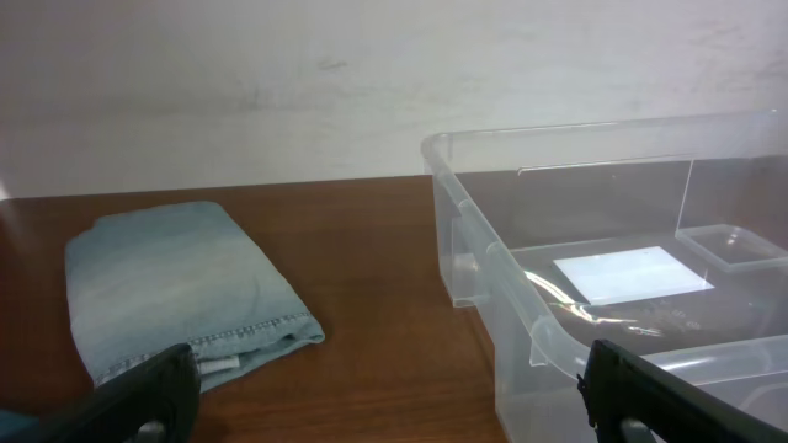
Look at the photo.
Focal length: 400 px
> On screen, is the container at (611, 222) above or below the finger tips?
above
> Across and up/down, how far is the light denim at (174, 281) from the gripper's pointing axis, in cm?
18.9 cm left, then 12.3 cm down
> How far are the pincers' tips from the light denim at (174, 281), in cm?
31.0 cm
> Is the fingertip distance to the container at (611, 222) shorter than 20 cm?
nope
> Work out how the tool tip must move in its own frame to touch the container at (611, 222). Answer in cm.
23.5 cm right, then 11.8 cm down, then 32.0 cm forward
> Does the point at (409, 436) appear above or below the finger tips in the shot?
below
